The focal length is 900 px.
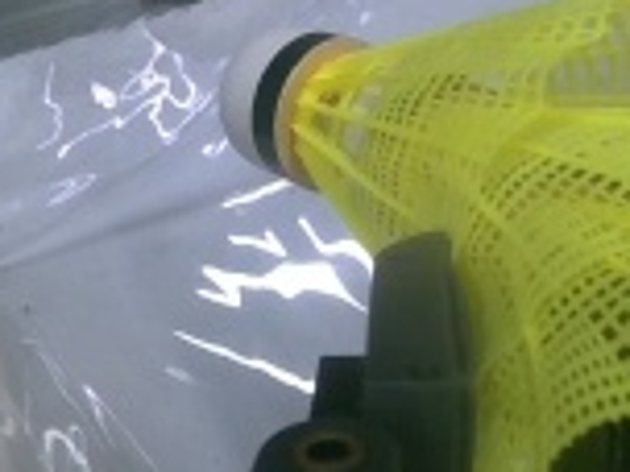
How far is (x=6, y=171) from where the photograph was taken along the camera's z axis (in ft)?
0.942

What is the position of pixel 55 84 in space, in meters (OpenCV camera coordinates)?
(-0.082, -0.049, 0.303)

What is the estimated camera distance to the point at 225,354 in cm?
25.6

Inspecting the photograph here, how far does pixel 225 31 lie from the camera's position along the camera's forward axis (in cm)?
31.3

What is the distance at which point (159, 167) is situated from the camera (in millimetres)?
287

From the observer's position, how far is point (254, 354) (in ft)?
0.840

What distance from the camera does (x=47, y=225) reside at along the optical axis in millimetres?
277

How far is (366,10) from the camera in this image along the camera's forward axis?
316 mm

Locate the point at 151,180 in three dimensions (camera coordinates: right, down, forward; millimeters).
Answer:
(-49, -17, 285)

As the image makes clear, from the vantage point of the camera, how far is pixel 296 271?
0.879 ft

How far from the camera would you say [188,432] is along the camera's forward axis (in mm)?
245

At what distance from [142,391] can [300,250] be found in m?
0.060

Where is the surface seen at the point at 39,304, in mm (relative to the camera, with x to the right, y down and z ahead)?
(-76, 19, 263)
